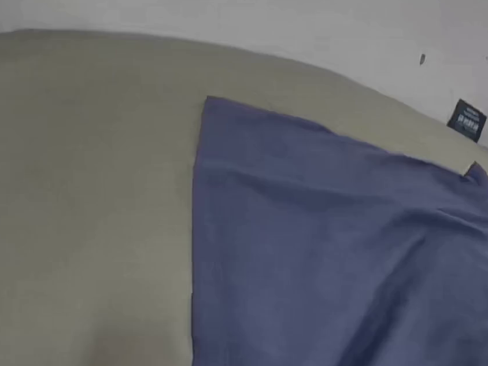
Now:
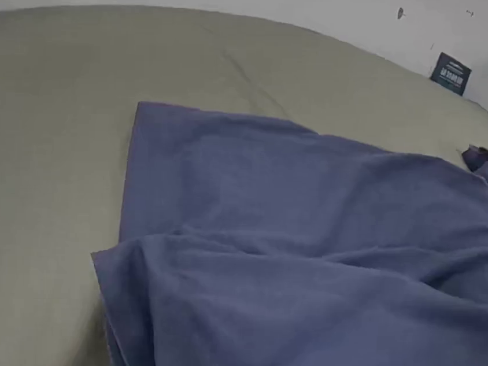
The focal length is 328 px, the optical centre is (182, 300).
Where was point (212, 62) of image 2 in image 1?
[248, 105]
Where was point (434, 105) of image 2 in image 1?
[454, 155]
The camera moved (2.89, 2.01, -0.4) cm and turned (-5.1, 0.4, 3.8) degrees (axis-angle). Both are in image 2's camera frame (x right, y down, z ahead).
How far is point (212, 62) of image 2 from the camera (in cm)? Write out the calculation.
Same point in image 1: (248, 105)
Lens distortion: too large to triangulate
Depth by eye ~ 38.0 cm
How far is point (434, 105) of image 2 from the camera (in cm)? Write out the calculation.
Same point in image 1: (454, 155)
Lens distortion: too large to triangulate
Depth by eye ~ 50.9 cm
